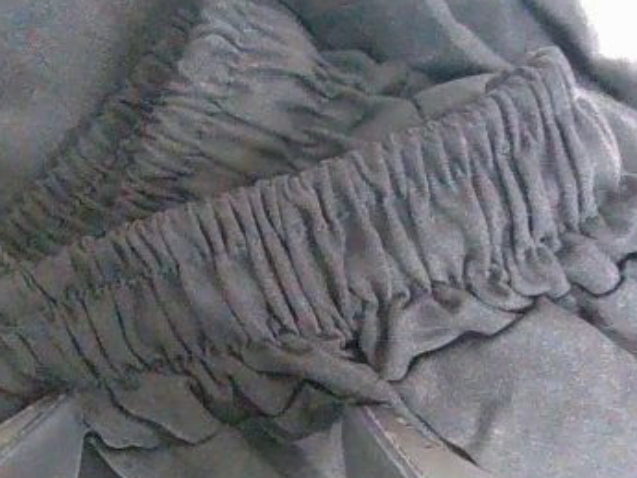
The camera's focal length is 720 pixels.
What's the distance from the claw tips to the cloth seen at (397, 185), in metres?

0.060

